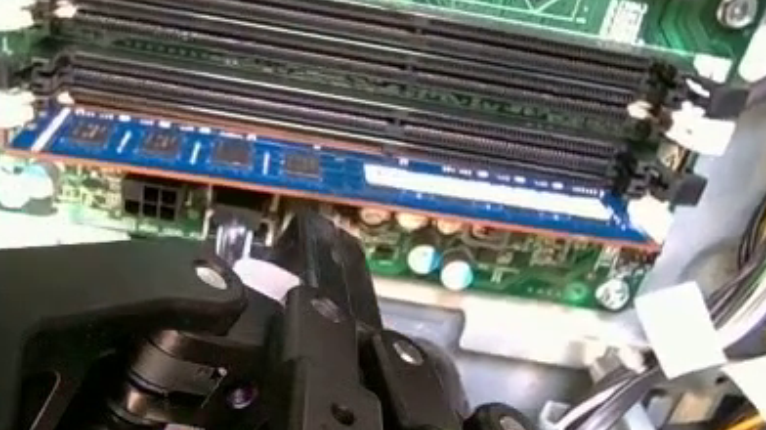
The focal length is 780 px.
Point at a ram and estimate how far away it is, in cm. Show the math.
Location: (339, 178)
Edges: (24, 127), (629, 218)
Size in the image = sqrt((629 - 24)^2 + (218 - 127)^2) = 612 px
Physical size: about 13.2 cm
Depth = focal length * physical size / size in the image = 780 * 13.2 / 612 = 16.8 cm
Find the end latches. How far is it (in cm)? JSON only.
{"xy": [669, 178], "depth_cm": 16.7}
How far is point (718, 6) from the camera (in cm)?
16.6
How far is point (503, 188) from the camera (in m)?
0.171
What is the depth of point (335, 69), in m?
0.174
